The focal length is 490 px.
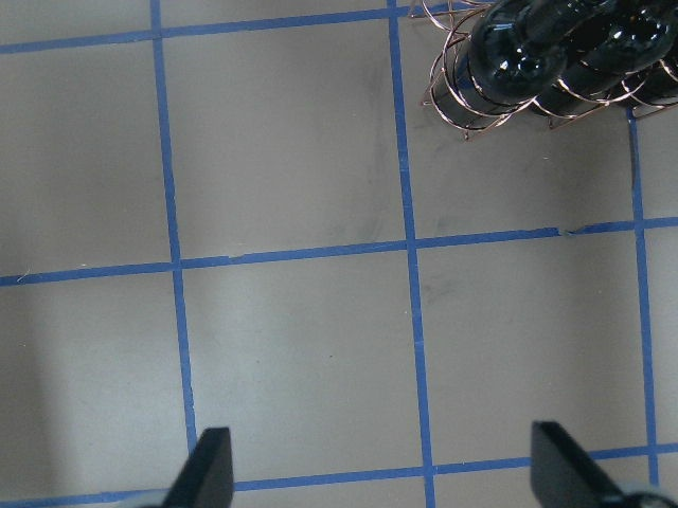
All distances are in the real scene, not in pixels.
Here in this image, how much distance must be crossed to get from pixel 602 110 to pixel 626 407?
12.36 inches

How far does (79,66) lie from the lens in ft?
1.642

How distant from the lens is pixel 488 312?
512 millimetres

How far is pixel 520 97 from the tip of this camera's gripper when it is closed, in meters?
0.284

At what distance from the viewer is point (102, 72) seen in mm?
501

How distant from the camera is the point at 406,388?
515 mm

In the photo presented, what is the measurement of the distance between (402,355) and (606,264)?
9.21 inches

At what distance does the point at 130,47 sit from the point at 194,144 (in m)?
0.118

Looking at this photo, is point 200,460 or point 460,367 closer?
point 200,460

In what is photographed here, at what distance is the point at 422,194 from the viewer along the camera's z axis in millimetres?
507

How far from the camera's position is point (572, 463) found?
0.119 meters

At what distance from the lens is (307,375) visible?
0.514 m

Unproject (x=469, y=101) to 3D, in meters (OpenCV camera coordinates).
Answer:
(0.100, -0.121, 0.395)

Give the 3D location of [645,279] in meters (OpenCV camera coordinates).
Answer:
(0.315, 0.031, 0.512)

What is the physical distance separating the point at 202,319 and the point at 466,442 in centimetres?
30.7

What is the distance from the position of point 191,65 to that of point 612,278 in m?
0.490

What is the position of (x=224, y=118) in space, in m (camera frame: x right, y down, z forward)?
(-0.125, -0.137, 0.503)

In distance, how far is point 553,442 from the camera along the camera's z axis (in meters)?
0.130

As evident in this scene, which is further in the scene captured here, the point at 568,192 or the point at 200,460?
the point at 568,192

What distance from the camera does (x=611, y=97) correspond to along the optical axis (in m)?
0.479

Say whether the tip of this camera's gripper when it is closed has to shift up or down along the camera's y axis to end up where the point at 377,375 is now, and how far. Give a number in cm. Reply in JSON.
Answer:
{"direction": "down", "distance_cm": 7.1}

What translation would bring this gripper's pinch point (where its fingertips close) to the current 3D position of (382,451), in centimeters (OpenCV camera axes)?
(2.9, 15.3, 35.8)

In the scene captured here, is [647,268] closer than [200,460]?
No

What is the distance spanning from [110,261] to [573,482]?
495 mm

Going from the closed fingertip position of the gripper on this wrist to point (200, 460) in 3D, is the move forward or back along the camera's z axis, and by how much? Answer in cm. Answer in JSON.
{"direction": "back", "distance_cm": 3.7}
